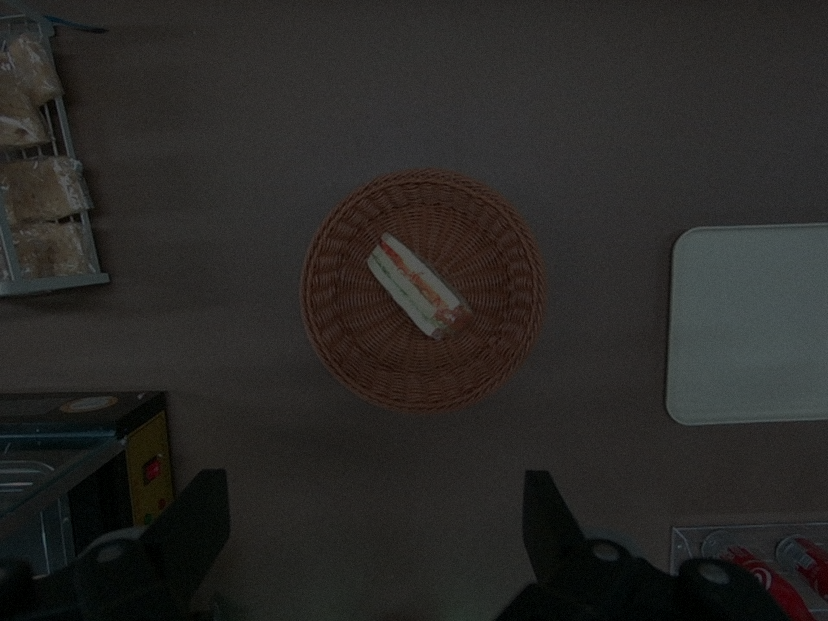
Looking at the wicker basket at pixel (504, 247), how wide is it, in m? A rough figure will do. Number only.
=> 0.28
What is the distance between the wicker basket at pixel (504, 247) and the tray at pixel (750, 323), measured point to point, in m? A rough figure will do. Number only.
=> 0.34
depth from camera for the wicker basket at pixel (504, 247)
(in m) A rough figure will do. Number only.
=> 0.59
